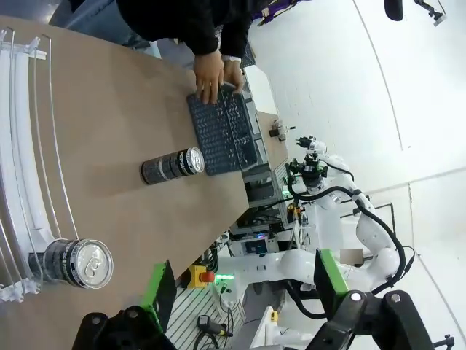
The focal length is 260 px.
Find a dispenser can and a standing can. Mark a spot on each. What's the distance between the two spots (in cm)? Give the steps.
Dispenser can: at (73, 262), depth ≈ 22.9 cm
Standing can: at (170, 165), depth ≈ 53.8 cm
Gap in the image plane ≈ 12.8 cm
Depth gap = 53.8 - 22.9 = 30.9 cm
Distance = √(gap in the image plane² + depth gap²) = √(12.8² + 30.9²) = 33.4 cm
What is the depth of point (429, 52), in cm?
320.0
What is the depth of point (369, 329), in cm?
9.2
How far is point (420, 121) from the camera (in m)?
3.526
